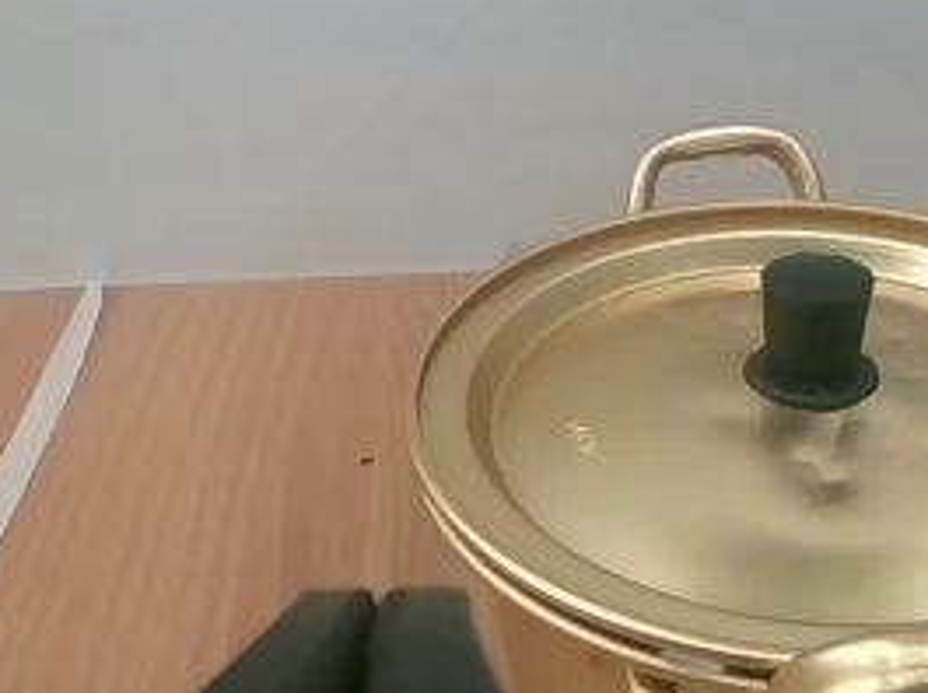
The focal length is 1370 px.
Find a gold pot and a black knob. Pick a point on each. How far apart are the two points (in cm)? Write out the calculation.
Gold pot: pixel (828, 491), depth ≈ 26.0 cm
Black knob: pixel (814, 369), depth ≈ 27.9 cm
Difference in the image plane ≈ 2.3 cm
Depth difference = 27.9 - 26.0 = 1.9 cm
Straight-line distance = √(difference in the image plane² + depth difference²) = √(2.3² + 1.9²) = 3.0 cm
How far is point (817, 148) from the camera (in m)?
0.483
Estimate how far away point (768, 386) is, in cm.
28.1
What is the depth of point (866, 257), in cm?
34.4
